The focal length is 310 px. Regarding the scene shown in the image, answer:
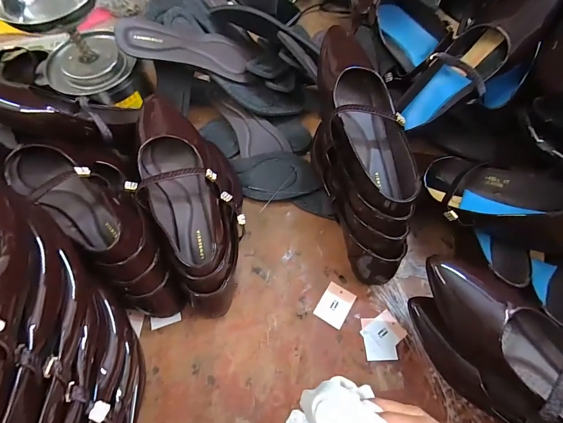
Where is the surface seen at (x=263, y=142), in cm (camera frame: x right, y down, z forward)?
(-3.0, -11.7, 52.4)

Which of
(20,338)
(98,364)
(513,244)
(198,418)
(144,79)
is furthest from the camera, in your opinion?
(144,79)

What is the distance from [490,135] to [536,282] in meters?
0.22

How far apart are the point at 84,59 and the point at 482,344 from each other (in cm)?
63.0

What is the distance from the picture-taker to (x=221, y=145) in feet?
1.77

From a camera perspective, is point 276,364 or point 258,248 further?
point 258,248

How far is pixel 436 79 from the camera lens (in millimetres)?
484

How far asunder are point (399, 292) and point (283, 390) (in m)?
0.20

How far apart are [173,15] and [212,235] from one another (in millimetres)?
359

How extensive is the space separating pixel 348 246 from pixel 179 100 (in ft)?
1.22

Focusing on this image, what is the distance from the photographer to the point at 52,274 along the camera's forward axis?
27.7 cm

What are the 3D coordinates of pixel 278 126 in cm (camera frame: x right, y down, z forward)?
(-0.4, -14.7, 53.7)

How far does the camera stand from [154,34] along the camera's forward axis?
1.477 feet

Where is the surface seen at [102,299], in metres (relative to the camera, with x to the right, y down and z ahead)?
(-0.197, 0.097, 0.342)

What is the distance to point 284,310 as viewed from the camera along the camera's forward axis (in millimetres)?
415

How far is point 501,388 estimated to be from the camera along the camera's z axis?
0.30m

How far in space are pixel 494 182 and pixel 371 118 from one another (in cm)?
19.6

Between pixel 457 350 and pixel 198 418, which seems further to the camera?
pixel 198 418

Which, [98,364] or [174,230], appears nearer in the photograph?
[98,364]

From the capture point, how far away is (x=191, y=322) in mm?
410

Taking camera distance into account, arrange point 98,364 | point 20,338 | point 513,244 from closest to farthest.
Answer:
point 20,338 < point 98,364 < point 513,244

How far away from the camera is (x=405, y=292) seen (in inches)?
16.50

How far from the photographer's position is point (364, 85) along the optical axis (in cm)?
42.5
